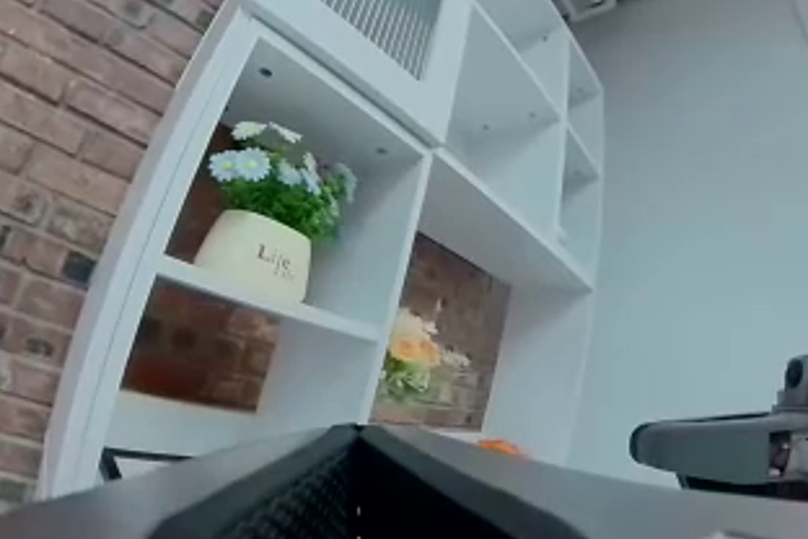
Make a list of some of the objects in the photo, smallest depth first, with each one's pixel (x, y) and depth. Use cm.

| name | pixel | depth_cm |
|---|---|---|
| white flower pot | [257, 252] | 39.3 |
| white flower plant | [270, 174] | 40.7 |
| orange flower bouquet | [415, 353] | 51.6 |

